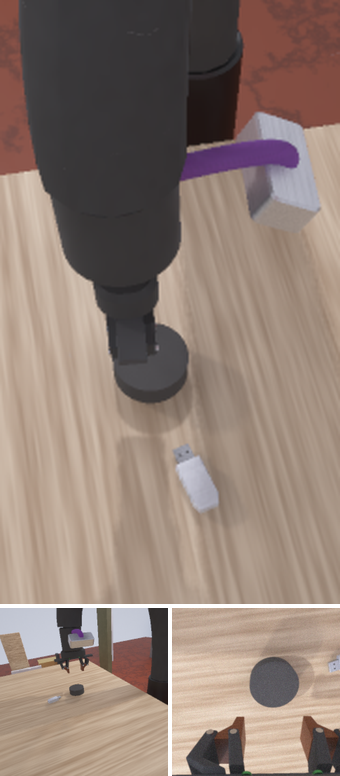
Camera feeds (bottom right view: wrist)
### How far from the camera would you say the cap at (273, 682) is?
17.1 centimeters

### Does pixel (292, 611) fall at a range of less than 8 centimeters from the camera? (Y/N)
N

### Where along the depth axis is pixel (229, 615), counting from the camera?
16.4 centimeters

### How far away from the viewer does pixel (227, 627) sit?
16.8 centimeters

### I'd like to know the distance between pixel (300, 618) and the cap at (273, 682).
7.1 centimeters

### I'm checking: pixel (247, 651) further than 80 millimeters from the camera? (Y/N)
Y

